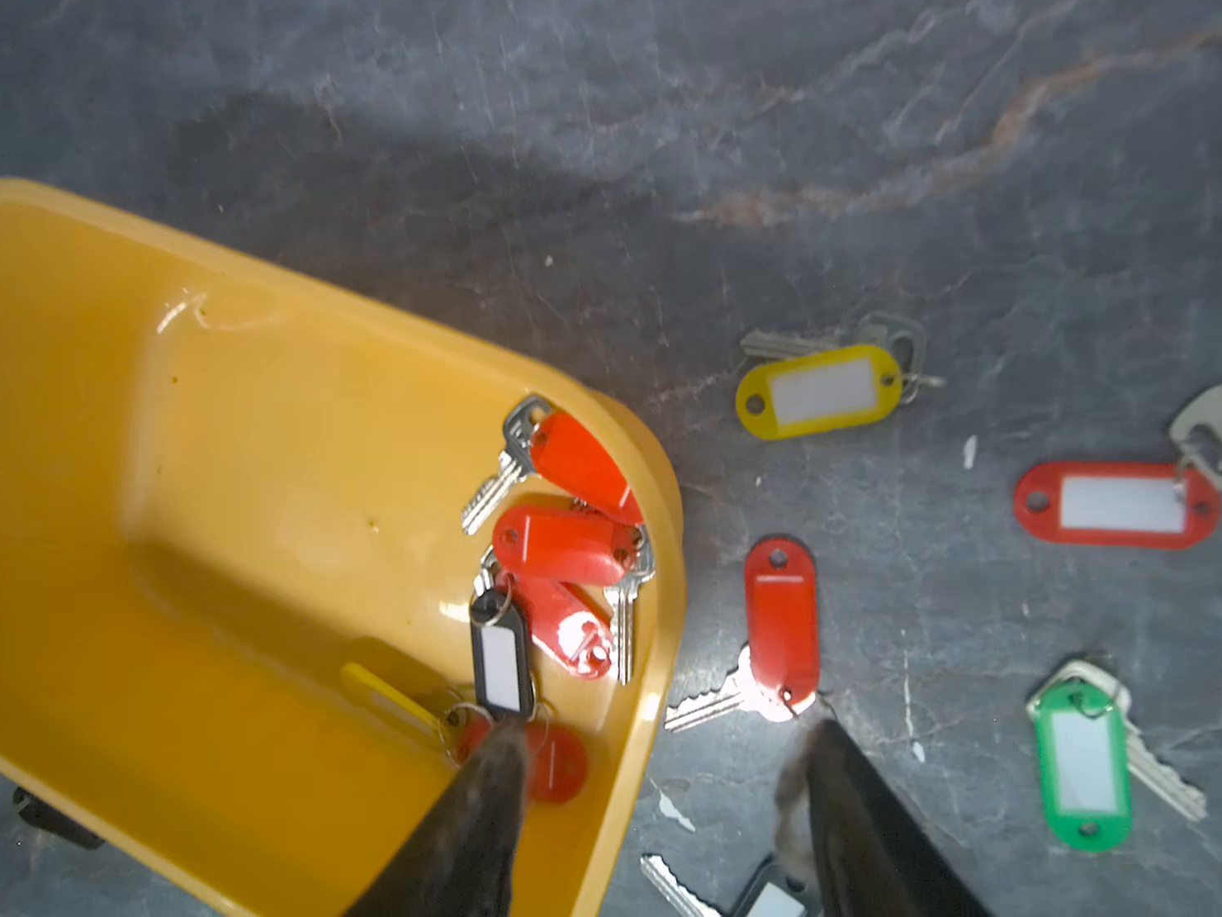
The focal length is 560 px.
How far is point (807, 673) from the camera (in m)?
0.18
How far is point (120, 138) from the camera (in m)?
0.22
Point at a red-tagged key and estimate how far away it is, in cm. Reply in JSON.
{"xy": [1148, 506], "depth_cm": 15.3}
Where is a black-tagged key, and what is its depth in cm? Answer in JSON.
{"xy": [504, 687], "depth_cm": 19.4}
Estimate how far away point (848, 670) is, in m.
0.18
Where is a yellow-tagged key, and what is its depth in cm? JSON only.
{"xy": [840, 388], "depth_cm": 16.7}
